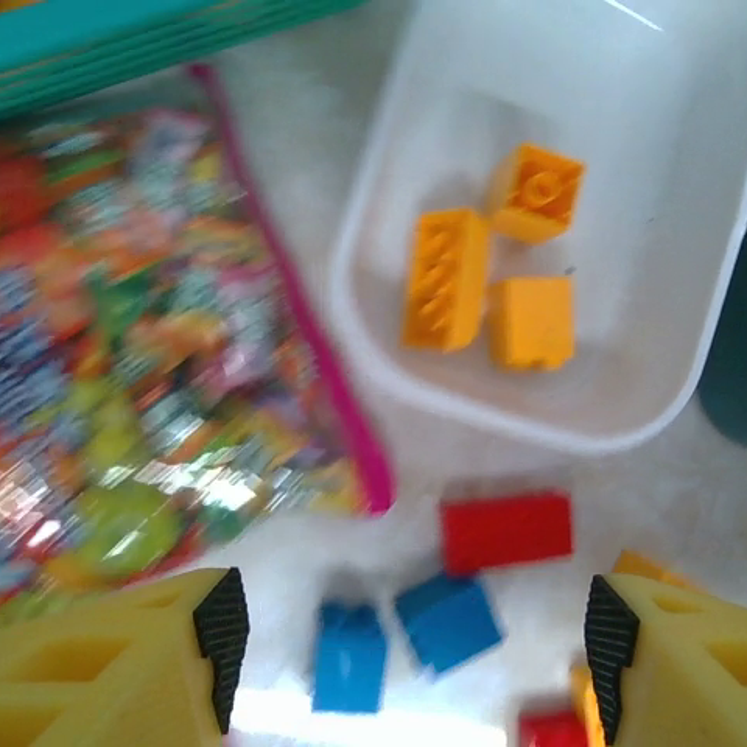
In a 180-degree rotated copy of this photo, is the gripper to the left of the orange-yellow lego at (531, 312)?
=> no
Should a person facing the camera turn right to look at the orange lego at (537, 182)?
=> no
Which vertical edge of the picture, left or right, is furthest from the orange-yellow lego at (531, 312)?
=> left
